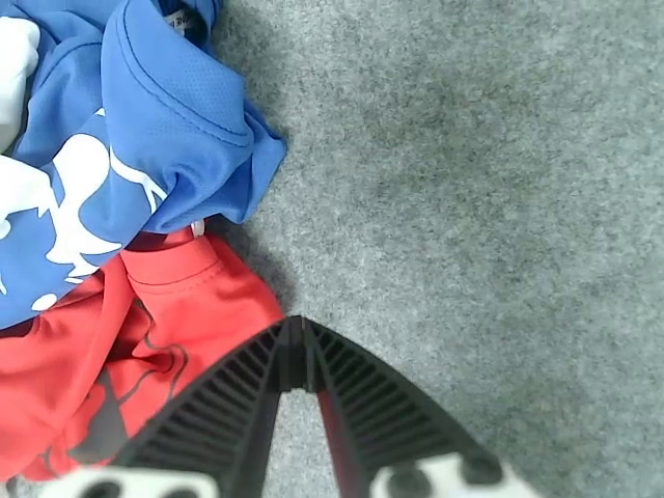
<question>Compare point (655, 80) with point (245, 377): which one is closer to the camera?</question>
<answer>point (245, 377)</answer>
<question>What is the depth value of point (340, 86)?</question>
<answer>roughly 23.2cm</answer>
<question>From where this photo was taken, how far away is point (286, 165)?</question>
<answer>roughly 23.7cm</answer>
